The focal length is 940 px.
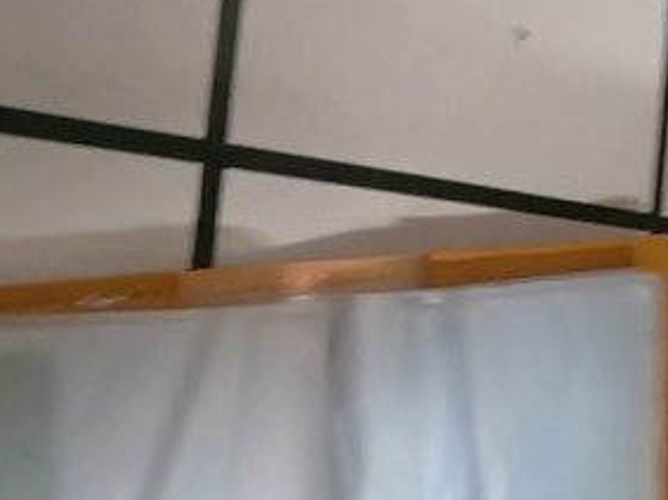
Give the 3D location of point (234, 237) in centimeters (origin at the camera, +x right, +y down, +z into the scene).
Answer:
(-1.5, -0.2, 14.9)

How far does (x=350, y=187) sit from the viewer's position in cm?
15.9

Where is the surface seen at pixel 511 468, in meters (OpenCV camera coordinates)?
(0.032, 0.039, 0.167)

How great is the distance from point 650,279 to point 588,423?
31 mm

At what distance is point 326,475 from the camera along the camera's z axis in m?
0.156

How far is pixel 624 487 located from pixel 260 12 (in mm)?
113

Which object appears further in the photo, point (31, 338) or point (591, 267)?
point (591, 267)

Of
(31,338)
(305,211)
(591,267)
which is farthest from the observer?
(591,267)

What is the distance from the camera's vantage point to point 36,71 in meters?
0.134

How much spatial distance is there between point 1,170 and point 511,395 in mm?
93

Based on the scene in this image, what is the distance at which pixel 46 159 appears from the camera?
13.5 cm

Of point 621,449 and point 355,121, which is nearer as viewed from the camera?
point 355,121

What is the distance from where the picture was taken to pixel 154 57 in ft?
0.466

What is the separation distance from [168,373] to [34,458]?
0.022 metres

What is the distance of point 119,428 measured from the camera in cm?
14.1

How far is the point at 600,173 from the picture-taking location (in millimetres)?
186

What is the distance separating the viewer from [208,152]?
0.481ft

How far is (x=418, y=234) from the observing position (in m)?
0.166

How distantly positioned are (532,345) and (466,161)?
0.036 meters

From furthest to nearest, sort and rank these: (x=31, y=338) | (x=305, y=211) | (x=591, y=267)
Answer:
(x=591, y=267) → (x=305, y=211) → (x=31, y=338)

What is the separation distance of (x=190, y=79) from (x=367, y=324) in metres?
0.050

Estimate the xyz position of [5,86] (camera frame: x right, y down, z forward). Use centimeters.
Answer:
(-4.5, -2.3, 13.2)

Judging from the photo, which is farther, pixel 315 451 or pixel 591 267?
pixel 591 267
